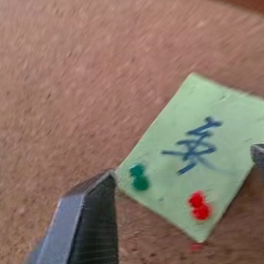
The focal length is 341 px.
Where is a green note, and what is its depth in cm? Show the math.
Location: (203, 154)
Edge pixels: (157, 117), (246, 178)
Size in pixels = √((246 − 157)² + (178 − 117)²) = 108 px
True size ≈ 5.3 cm
Distance from the camera = focal length × true size / size in pixels = 341 × 5.3 / 108 = 16.7 cm
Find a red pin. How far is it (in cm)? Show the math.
Location: (199, 204)
Edge pixels: (191, 194), (206, 219)
Size in pixels = √((206 − 191)² + (219 − 194)²) = 29 px
True size ≈ 1.2 cm
Distance from the camera = focal length × true size / size in pixels = 341 × 1.2 / 29 = 14.1 cm
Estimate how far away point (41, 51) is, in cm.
21.2
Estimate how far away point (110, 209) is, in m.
0.106
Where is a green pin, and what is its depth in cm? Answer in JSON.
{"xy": [139, 178], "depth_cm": 15.5}
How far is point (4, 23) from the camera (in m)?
0.232
